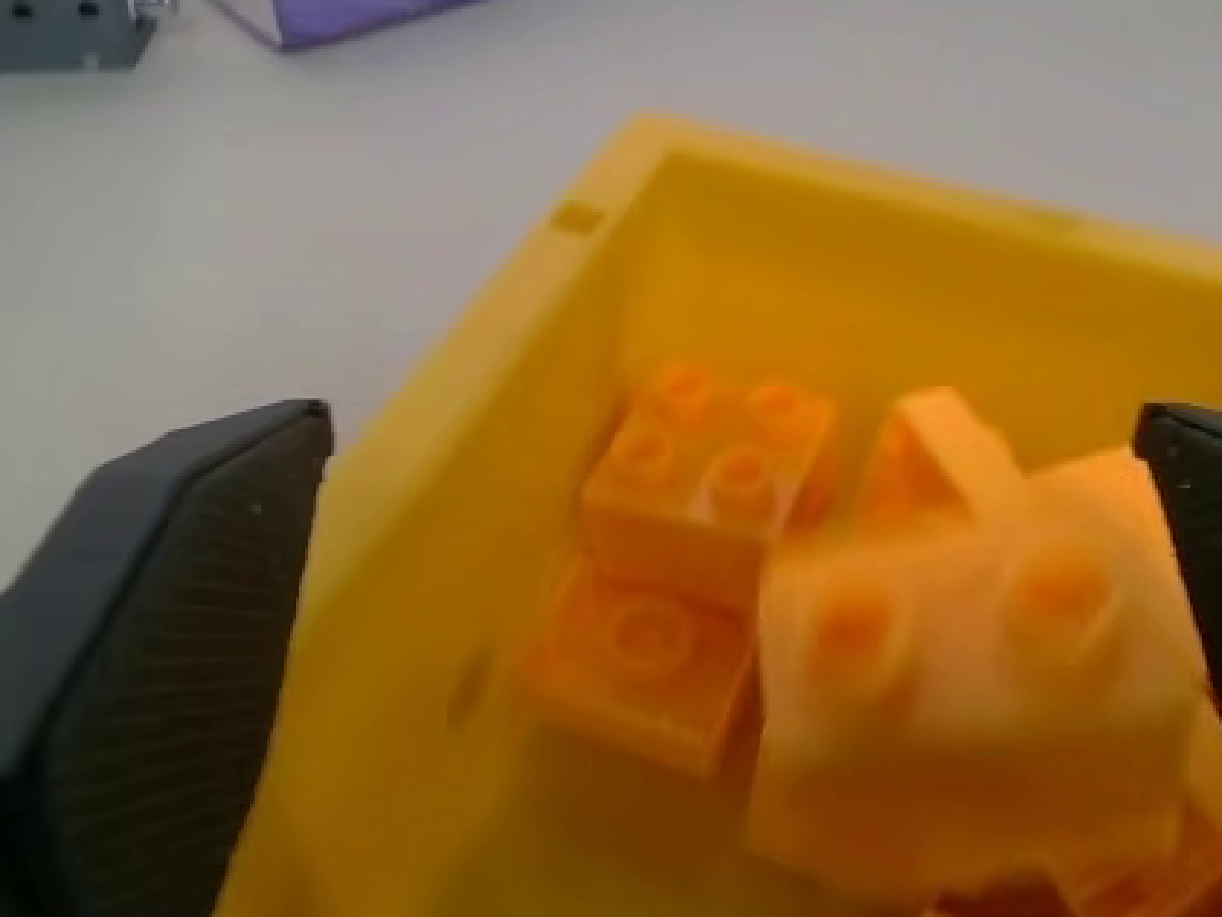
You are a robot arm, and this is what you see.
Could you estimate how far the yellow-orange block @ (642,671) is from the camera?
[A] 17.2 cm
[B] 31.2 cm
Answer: [A]
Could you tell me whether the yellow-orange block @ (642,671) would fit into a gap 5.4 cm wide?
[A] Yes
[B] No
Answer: [A]
